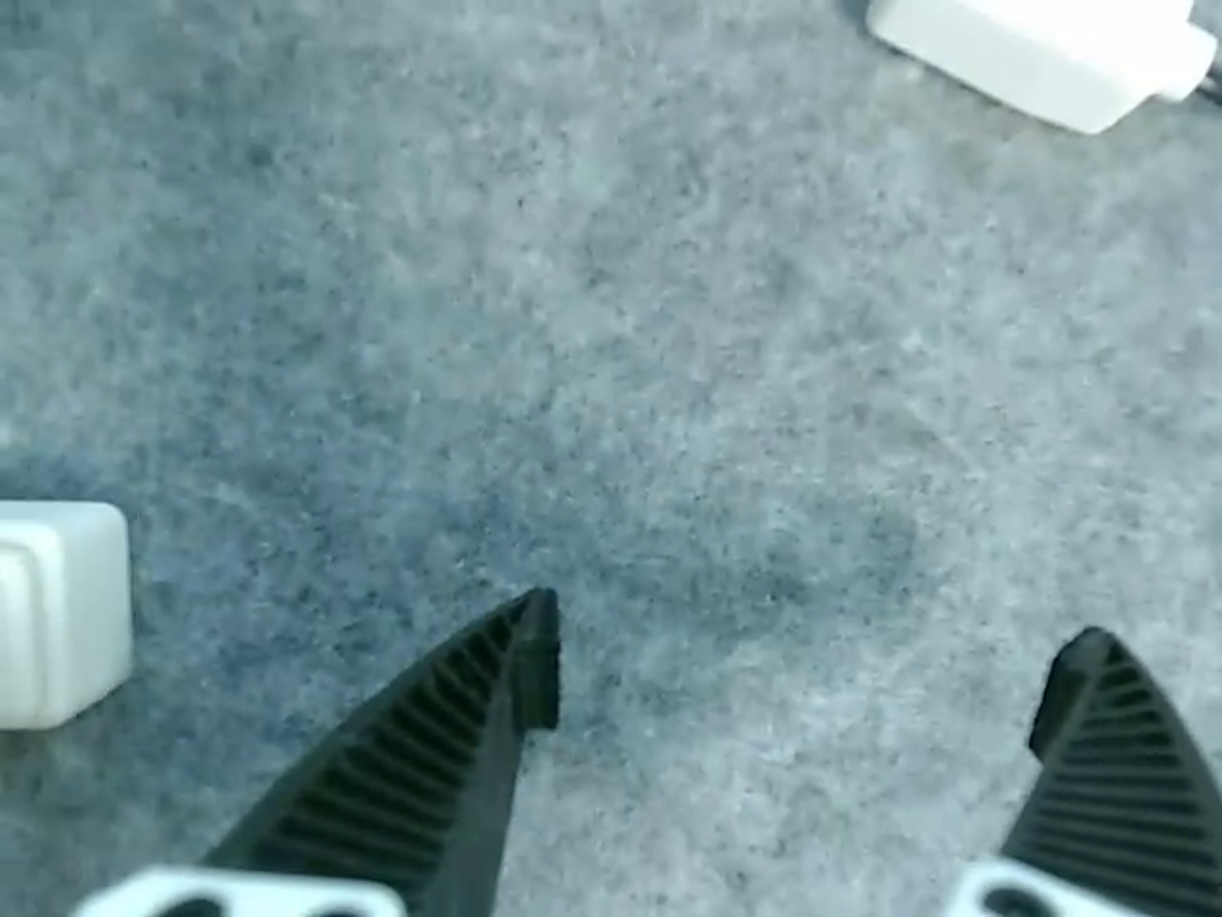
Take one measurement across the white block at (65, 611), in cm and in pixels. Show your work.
Actual span ~ 3.2 cm
Endpoints: (65, 501), (65, 721)
Span in pixels = 721 - 501 = 220 px
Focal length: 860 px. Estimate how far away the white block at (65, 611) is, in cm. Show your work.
Distance = focal length * actual span / span in pixels = 860 * 3.2 / 220 = 12.5 cm
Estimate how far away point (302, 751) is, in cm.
13.4
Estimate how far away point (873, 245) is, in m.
0.15
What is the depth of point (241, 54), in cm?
15.7
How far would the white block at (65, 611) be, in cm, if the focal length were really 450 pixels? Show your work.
Distance = focal length * actual span / span in pixels = 450 * 3.2 / 220 = 6.5 cm
